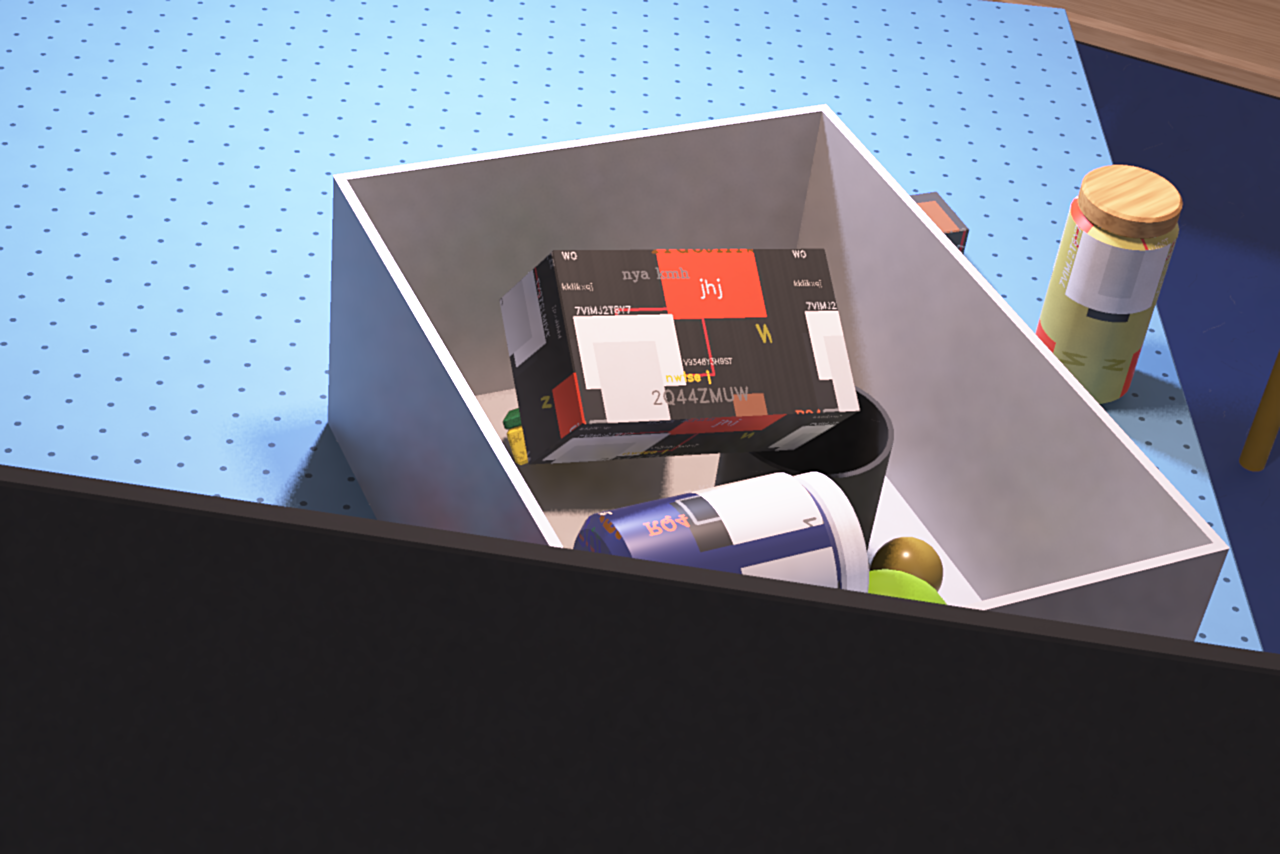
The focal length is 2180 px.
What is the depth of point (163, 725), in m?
0.60
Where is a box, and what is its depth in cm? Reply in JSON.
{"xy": [675, 353], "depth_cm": 104.9}
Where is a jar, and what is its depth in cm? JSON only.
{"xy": [1109, 276], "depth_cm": 129.4}
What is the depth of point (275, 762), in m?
0.61
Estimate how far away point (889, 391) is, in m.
1.26
